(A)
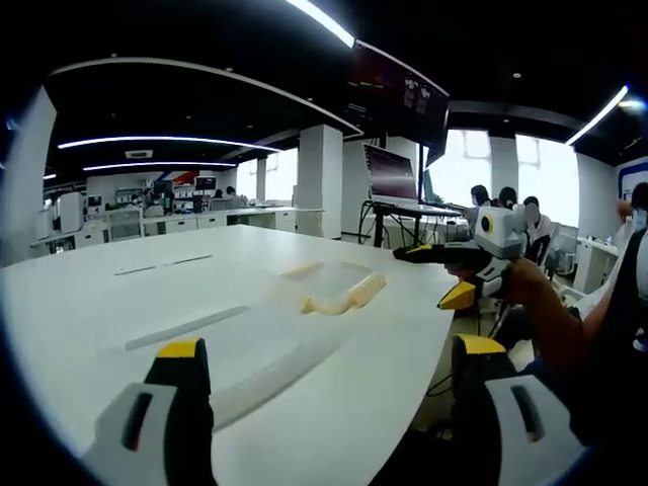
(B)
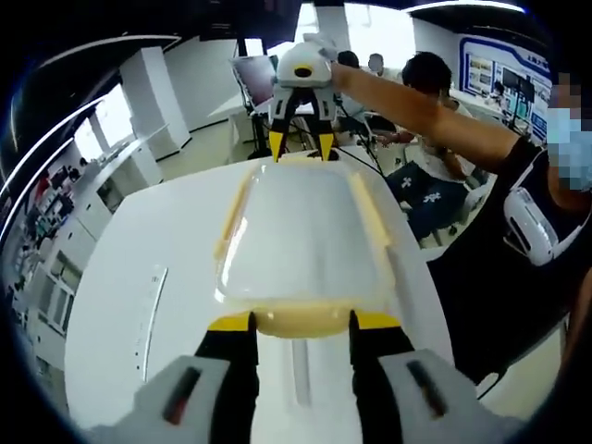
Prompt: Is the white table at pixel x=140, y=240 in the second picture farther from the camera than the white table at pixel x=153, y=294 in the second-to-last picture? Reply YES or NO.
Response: YES

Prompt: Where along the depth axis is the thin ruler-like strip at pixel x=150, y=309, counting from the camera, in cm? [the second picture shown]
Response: 30.9 cm

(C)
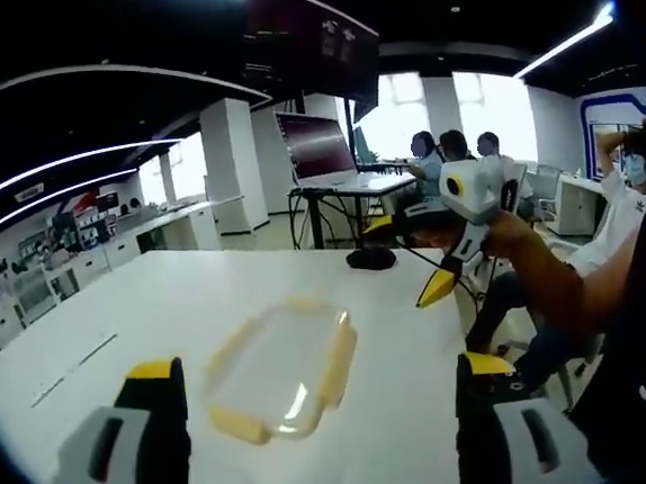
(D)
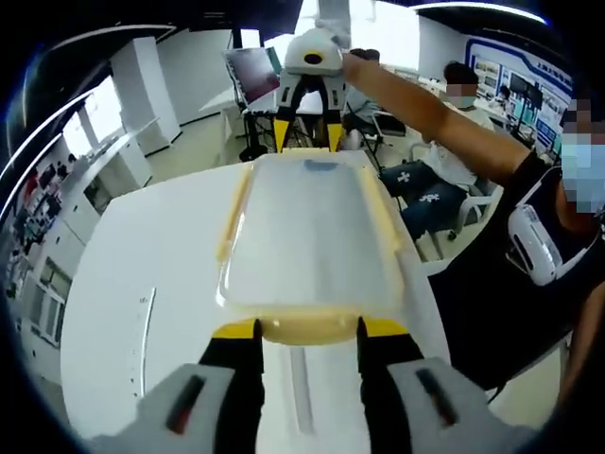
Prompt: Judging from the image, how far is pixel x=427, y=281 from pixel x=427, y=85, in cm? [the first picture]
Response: 94.0 cm

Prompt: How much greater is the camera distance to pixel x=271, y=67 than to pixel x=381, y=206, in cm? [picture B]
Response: 27.7 cm

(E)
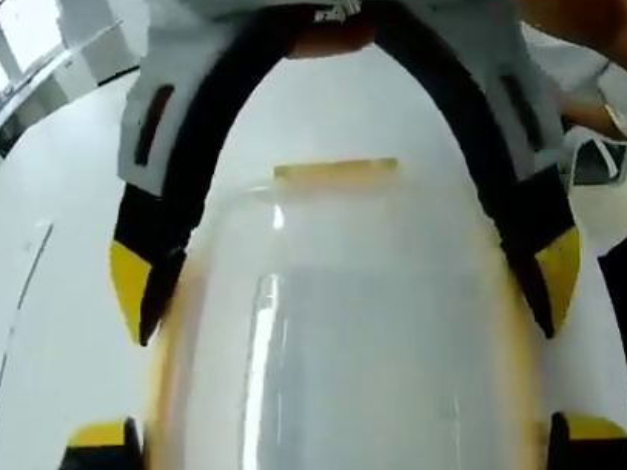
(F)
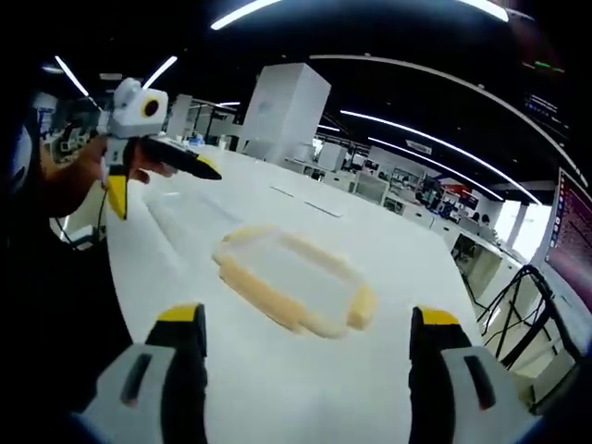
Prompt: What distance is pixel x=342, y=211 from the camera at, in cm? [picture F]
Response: 69.7 cm

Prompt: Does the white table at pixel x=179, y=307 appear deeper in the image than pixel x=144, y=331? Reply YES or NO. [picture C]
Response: YES

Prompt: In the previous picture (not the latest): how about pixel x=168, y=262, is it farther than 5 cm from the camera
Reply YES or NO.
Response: YES

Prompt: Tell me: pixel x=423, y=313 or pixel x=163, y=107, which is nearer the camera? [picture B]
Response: pixel x=423, y=313

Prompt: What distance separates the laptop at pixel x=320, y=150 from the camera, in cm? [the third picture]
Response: 74.8 cm

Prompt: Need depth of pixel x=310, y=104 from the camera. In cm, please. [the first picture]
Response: 304.1 cm

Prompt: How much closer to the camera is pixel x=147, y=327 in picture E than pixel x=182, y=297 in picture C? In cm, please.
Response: 33.3 cm

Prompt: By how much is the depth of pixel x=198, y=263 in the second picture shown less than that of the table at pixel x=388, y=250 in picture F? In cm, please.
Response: 8.5 cm

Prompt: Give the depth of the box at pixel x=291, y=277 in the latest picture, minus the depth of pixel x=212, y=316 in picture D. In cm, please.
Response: -4.4 cm

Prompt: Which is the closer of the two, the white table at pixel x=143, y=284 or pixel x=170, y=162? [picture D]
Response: the white table at pixel x=143, y=284

